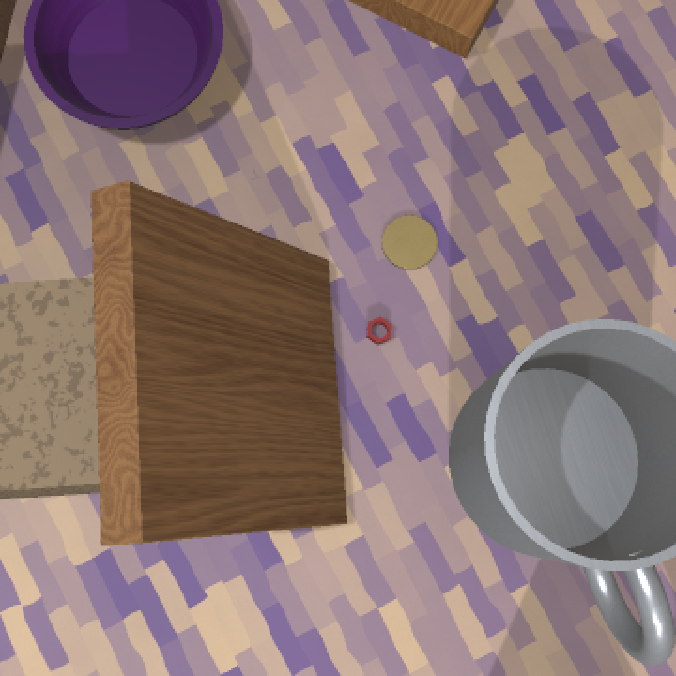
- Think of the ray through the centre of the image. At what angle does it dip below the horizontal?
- ~80 degrees
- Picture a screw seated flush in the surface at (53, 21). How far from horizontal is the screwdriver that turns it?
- ~26 degrees
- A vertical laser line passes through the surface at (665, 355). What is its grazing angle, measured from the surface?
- ~1 degree
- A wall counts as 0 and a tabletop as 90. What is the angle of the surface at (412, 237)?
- ~90 degrees
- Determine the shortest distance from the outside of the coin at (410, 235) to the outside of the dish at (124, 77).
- ~9 cm
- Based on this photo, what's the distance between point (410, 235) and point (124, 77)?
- ~14 cm
